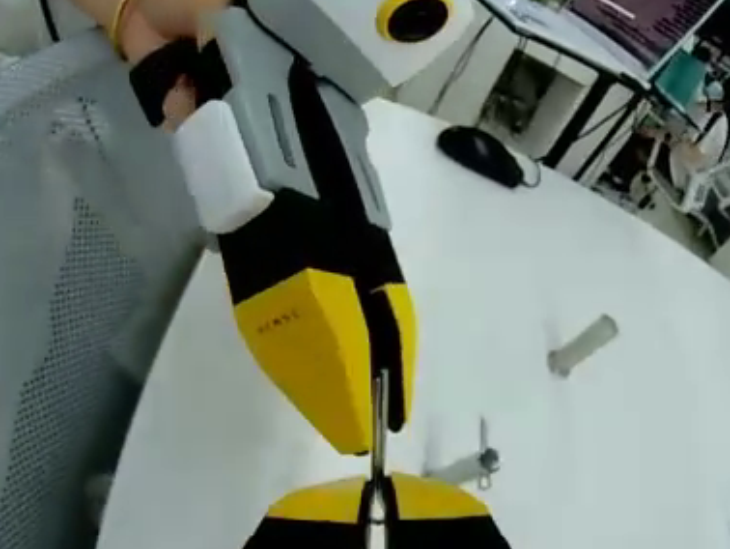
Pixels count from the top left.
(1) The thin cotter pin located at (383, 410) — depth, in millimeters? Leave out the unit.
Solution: 114
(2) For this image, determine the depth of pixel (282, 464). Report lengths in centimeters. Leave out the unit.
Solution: 20.0
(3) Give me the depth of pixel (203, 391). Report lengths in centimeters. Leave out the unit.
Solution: 21.0
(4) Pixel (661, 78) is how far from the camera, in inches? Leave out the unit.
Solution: 50.1
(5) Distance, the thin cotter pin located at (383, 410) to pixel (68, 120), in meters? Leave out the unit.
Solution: 0.213
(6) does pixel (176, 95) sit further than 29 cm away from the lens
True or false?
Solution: false
